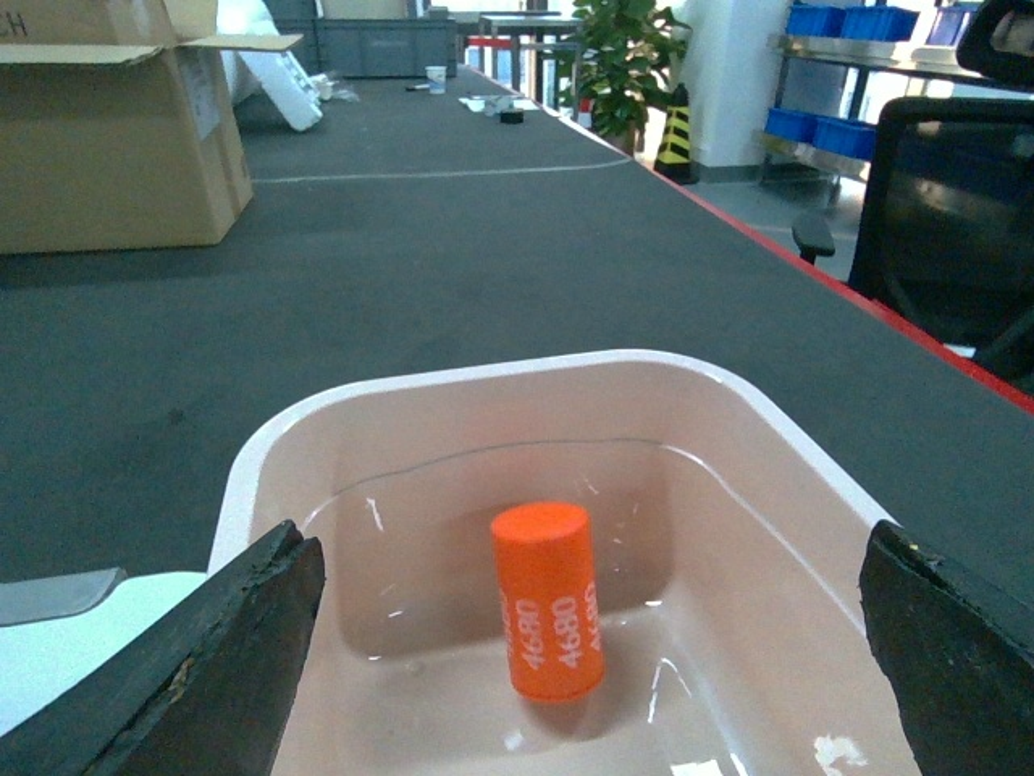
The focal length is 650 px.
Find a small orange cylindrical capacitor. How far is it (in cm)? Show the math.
Pixel: (550, 602)
Edge pixels: (538, 501), (558, 702)
Size in pixels = sqrt((558 - 538)^2 + (702 - 501)^2) = 202 px
Real size ≈ 9.6 cm
Depth = focal length * real size / size in pixels = 650 * 9.6 / 202 = 30.9 cm
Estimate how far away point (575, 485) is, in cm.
35.2
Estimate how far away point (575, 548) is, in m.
0.303
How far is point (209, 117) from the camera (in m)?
0.922
